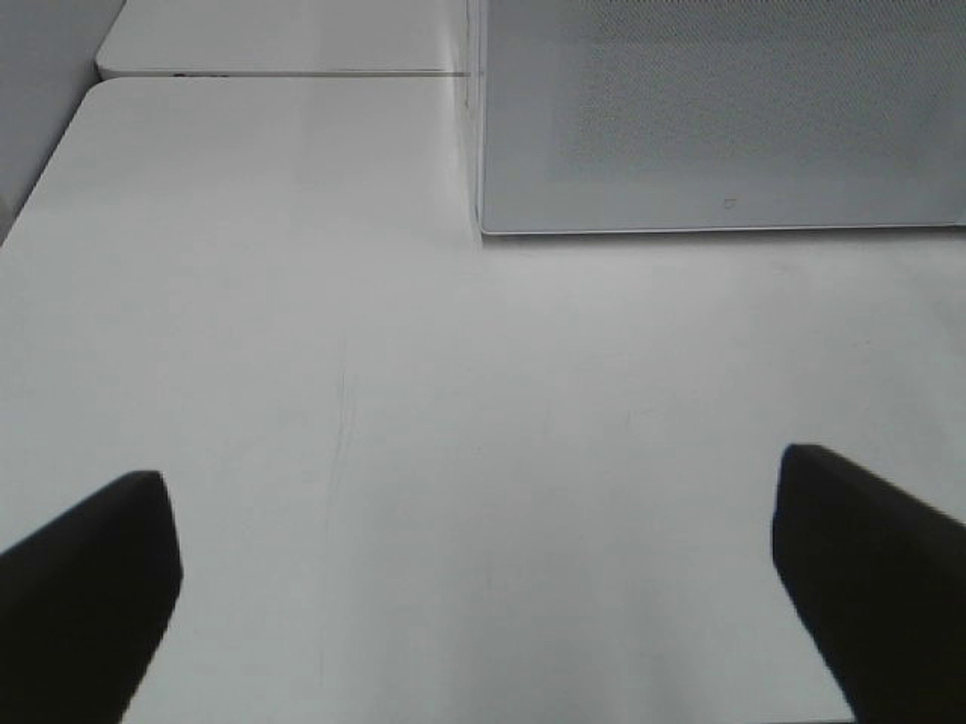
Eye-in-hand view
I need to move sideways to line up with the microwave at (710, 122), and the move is 14.8 cm to the right.
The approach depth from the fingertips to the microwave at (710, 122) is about 37.5 cm.
